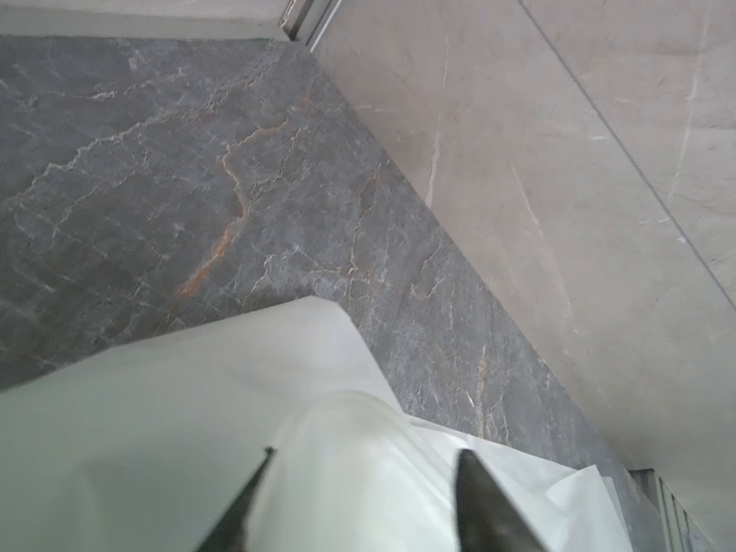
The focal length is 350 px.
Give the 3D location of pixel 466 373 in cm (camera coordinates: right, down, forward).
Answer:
(9.1, 8.5, 32.8)

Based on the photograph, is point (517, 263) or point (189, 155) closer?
point (189, 155)

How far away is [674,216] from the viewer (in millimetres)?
371

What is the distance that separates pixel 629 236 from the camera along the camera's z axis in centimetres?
39.8

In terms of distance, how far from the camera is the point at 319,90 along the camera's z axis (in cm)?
38.1

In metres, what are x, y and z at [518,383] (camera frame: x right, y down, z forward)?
(0.161, 0.108, 0.378)

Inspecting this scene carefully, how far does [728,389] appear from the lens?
41.7cm

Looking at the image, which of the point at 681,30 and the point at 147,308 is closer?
the point at 147,308

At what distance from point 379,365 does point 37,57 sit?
0.271 m

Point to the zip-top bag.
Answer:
(170, 411)

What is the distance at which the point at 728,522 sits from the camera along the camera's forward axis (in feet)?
1.606

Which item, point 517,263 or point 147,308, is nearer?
point 147,308

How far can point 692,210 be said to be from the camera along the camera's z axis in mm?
363

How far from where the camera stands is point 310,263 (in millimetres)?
263

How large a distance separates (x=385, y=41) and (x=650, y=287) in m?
0.411

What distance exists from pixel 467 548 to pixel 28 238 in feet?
0.681

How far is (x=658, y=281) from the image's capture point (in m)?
0.403

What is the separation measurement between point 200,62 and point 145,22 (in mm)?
45
